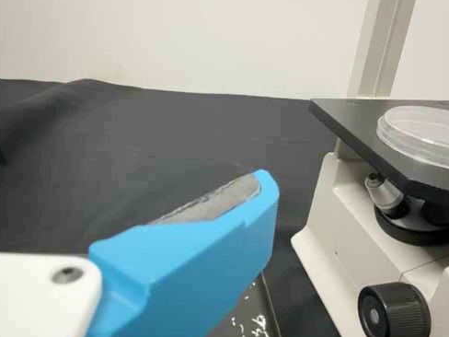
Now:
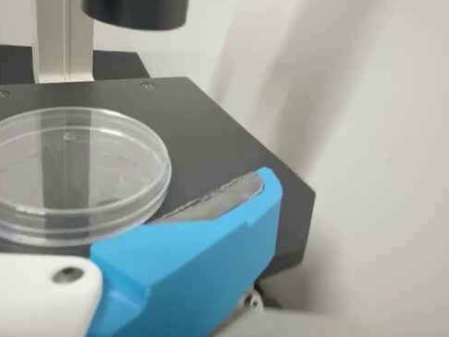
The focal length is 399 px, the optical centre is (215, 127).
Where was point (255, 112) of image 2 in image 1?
out of view
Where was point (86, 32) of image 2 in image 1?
[394, 65]
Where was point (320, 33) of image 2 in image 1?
out of view
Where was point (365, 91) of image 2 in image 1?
out of view
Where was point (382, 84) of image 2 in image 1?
out of view
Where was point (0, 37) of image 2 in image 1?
[247, 87]
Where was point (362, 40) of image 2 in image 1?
out of view
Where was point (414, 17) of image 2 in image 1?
out of view
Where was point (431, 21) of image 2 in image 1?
out of view
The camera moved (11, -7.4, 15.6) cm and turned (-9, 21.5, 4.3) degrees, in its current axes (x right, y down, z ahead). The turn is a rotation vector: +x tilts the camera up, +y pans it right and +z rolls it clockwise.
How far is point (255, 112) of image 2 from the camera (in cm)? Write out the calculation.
In image 1: out of view, so can't triangulate
Depth by eye ≈ 40.3 cm
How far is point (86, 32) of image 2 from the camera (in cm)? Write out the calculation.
In image 1: (394, 65)
Lens distortion: small
Without the rotation = (394, 65) rotated by (9, -21.5, -4.3) degrees = (230, -1)
Parallax in x = 230 - 86 = 144 px
Pixels from centre = 230 - 215 = 15 px
Depth = (focal length · move right - pixels from centre · move ahead) / parallax = (399 · 11 - 15 · 15.6) / 144 = (4389 - 234) / 144 = 4155 / 144 = 28.9 cm
